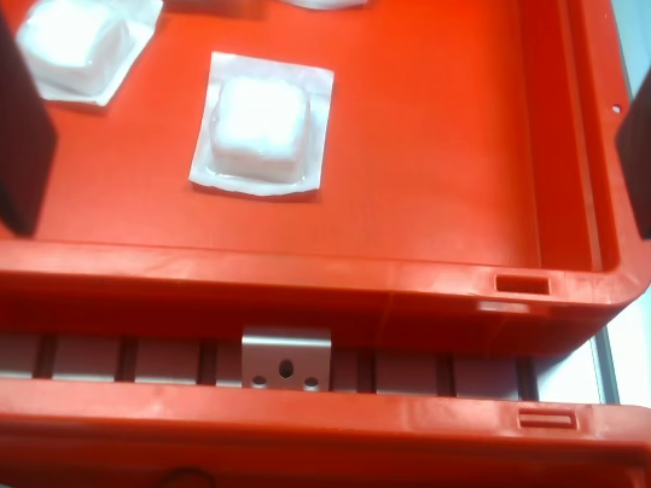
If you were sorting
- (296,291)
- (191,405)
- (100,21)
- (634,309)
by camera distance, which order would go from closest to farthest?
(191,405) → (296,291) → (634,309) → (100,21)

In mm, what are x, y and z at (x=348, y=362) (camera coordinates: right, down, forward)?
(12, 60, 370)

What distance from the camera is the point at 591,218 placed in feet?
1.110

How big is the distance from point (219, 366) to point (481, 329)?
0.128 m

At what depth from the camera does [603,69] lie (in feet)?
1.169

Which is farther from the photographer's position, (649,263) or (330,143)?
(330,143)

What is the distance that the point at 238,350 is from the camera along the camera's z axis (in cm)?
36.7

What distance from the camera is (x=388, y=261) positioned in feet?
1.015

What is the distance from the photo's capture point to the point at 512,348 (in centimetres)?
36.0

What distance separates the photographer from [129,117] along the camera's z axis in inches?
16.64

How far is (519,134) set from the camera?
0.433m

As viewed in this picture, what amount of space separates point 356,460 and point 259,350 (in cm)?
6.4

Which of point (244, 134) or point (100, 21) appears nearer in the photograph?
point (244, 134)

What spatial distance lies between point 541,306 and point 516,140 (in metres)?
0.149

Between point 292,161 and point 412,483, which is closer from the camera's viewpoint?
point 412,483

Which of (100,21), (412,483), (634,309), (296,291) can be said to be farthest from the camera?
(100,21)

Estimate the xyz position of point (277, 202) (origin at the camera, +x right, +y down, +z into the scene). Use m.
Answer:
(-0.027, -0.023, 0.405)

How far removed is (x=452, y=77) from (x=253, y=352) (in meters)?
0.219

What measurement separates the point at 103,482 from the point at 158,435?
0.242 feet

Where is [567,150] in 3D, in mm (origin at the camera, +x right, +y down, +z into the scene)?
(120, -47, 370)

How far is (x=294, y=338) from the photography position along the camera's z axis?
0.332 meters

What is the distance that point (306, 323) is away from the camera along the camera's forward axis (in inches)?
13.23

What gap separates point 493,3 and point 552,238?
17.6 centimetres
